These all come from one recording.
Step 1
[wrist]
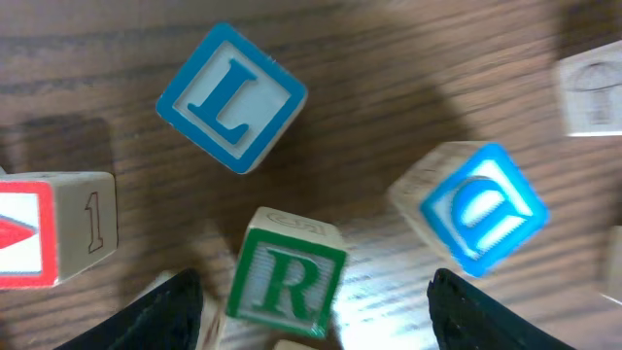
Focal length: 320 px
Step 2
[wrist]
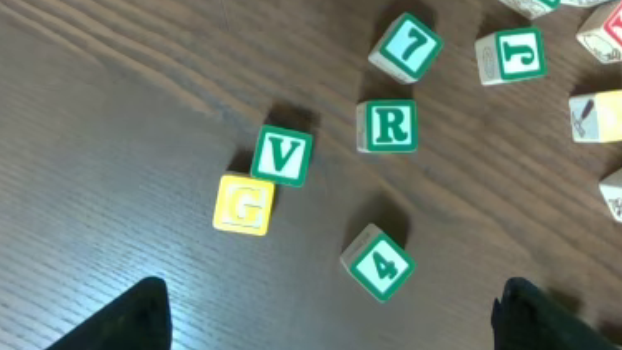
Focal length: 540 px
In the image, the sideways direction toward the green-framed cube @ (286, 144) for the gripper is left.
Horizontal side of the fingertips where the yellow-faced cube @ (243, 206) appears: left
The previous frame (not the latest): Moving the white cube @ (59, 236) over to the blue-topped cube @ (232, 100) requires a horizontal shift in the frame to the right.
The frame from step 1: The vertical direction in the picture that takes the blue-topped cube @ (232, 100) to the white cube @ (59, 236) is down.
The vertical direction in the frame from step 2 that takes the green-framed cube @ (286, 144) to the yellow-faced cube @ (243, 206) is down.
